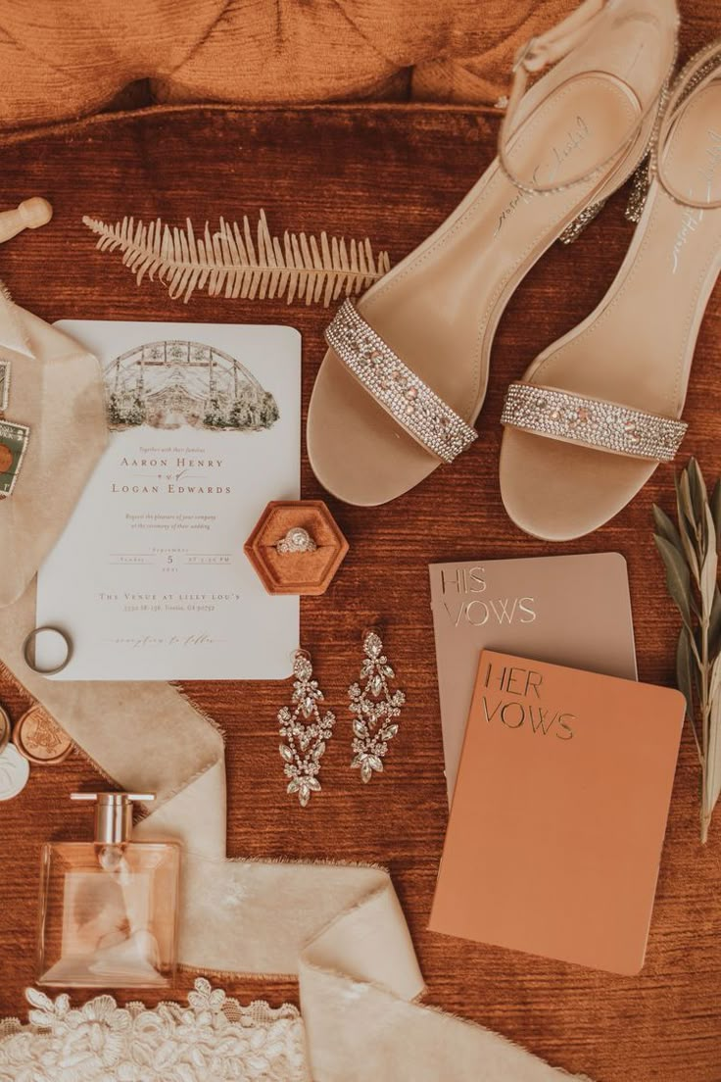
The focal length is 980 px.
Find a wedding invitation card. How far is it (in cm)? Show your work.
Pixel: (179, 506)
Opposite edges: (150, 677), (212, 323)
Apparent size = √((212 - 150)² + (677 - 323)²) = 359 px
Physical size ≈ 17.9 cm
Distance from the camera = focal length · physical size / apparent size = 980 · 17.9 / 359 = 48.9 cm
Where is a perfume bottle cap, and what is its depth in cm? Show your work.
Pixel: (113, 813)
Opposite edges: (72, 800), (154, 800)
Apparent size = 154 - 72 = 82 px
Physical size ≈ 3.9 cm
Distance from the camera = focal length · physical size / apparent size = 980 · 3.9 / 82 = 46.6 cm
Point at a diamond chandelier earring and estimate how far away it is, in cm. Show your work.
Pixel: (304, 730)
Opposite edges: (303, 807), (305, 651)
Apparent size = √((305 - 303)² + (807 - 651)²) = 156 px
Physical size ≈ 7.7 cm
Distance from the camera = focal length · physical size / apparent size = 980 · 7.7 / 156 = 48.4 cm
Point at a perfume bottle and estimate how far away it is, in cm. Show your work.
Pixel: (110, 905)
Opposite edges: (101, 987), (120, 794)
Apparent size = √((120 - 101)² + (987 - 794)²) = 194 px
Physical size ≈ 9.3 cm
Distance from the camera = focal length · physical size / apparent size = 980 · 9.3 / 194 = 47.0 cm
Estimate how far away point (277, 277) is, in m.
0.497
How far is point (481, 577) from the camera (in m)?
0.495
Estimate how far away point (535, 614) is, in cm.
49.6
